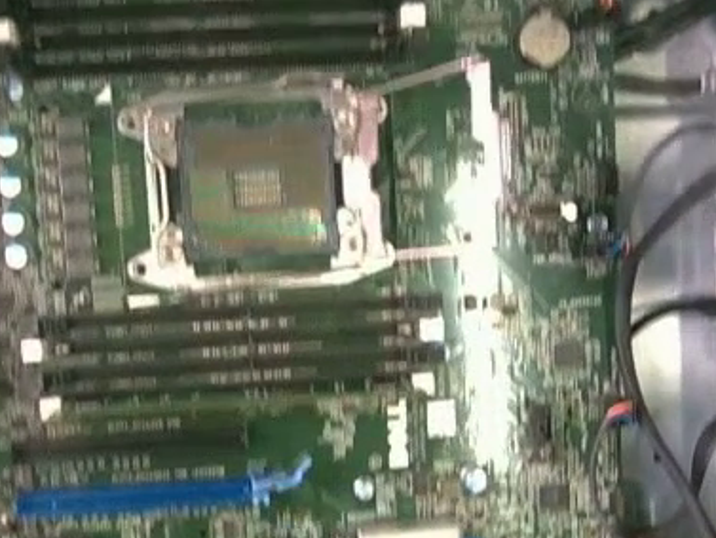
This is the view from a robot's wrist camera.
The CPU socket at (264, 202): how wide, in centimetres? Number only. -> 8.5
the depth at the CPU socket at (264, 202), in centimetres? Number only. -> 28.6
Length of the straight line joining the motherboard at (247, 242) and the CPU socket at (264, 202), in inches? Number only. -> 0.7
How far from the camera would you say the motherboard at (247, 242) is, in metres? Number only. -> 0.287
